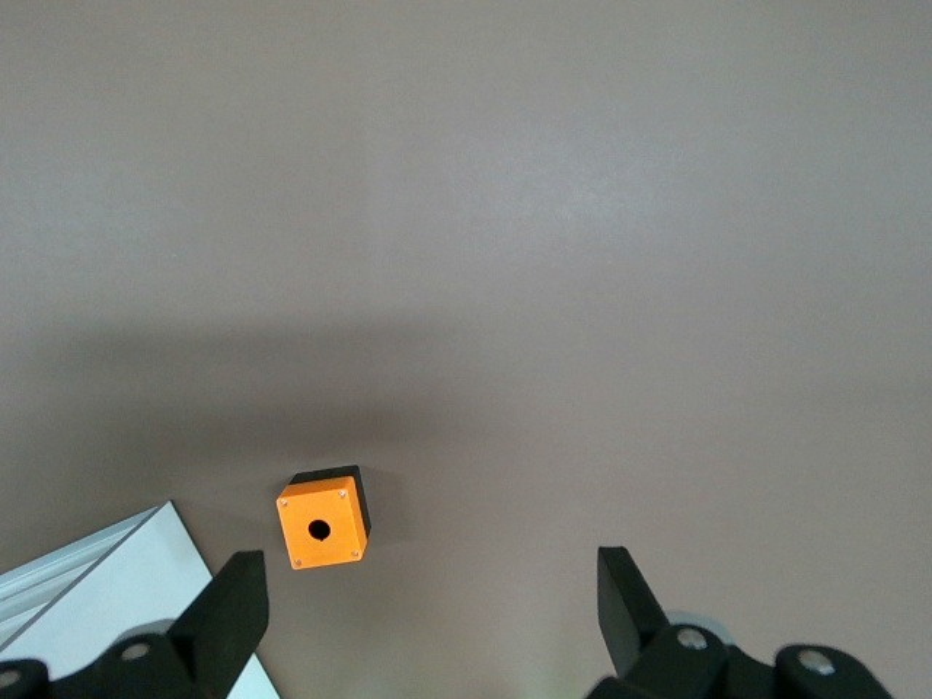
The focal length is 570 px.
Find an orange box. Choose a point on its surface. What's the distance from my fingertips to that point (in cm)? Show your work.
Where the fingertips would meet: pixel (432, 556), depth ≈ 16.4 cm
Orange box: pixel (322, 506), depth ≈ 55.4 cm
Forward = object depth - fingertip depth = 55.4 - 16.4 = 39.0 cm
Right of the fingertips ≈ -13.4 cm
Down from the fingertips ≈ 9.2 cm
Straight-line distance = sqrt(forward^2 + right^2 + down^2) = sqrt(39.0^2 + (-13.4)^2 + 9.2^2) = 42.3 cm
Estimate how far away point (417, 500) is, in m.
0.62
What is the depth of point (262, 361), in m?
0.59
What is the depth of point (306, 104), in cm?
54.1
